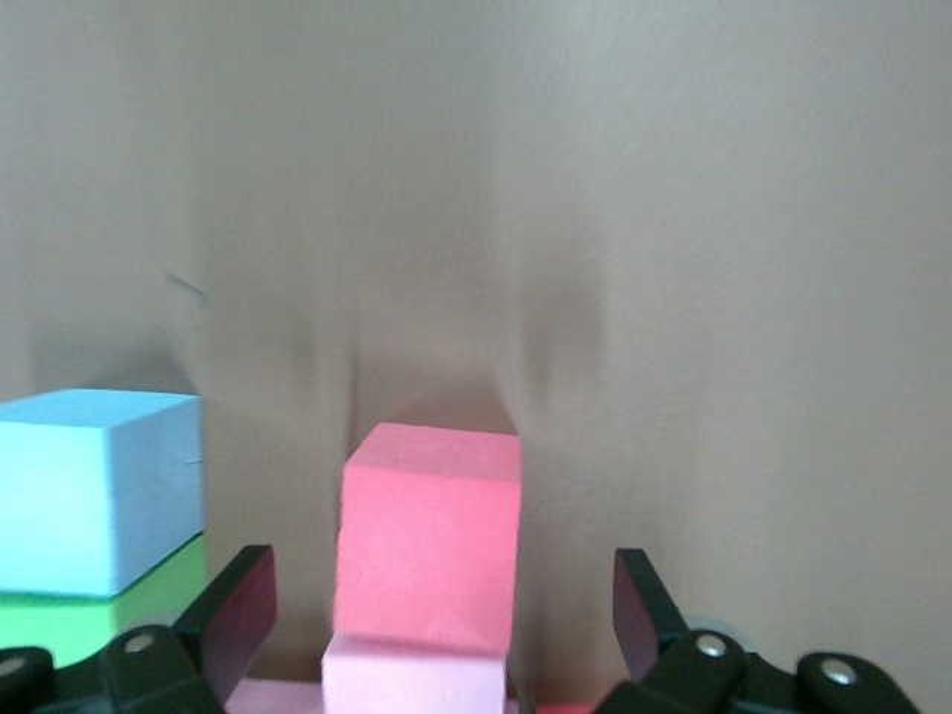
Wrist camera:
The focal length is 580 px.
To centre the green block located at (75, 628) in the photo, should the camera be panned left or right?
left
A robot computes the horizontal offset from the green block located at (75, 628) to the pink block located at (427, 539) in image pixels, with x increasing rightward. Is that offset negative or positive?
positive
